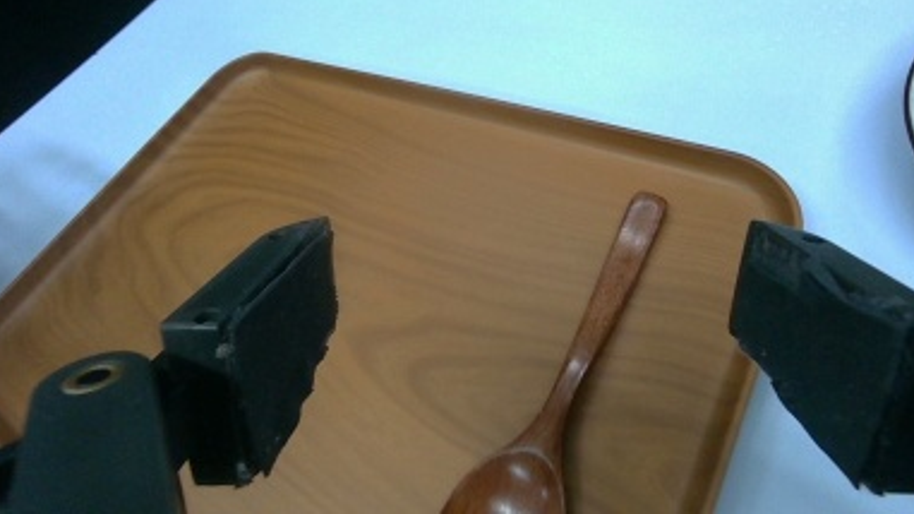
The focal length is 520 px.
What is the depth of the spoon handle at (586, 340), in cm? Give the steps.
Physical size: about 11.7 cm
Edges: (539, 442), (656, 194)
Size in pixels = sqrt((656 - 539)^2 + (442 - 194)^2) = 274 px
Distance = focal length * physical size / size in pixels = 520 * 11.7 / 274 = 22.2 cm
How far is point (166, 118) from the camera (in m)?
0.387
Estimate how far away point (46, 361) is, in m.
0.283
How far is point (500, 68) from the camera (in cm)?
31.5
